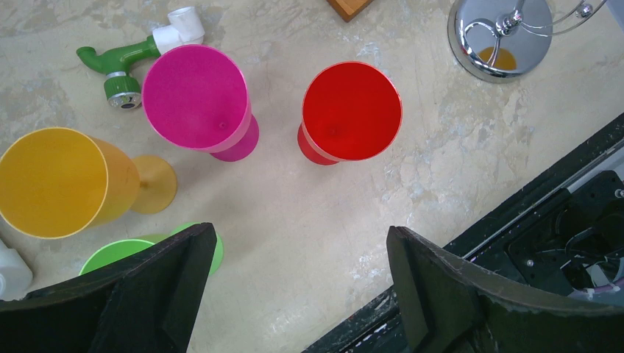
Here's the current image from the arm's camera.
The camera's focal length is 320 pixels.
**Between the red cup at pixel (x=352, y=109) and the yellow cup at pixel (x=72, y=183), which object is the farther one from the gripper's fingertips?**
The yellow cup

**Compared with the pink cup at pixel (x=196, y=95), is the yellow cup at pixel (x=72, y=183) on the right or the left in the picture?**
Left

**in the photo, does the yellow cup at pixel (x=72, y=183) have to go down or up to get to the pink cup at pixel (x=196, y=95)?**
Up

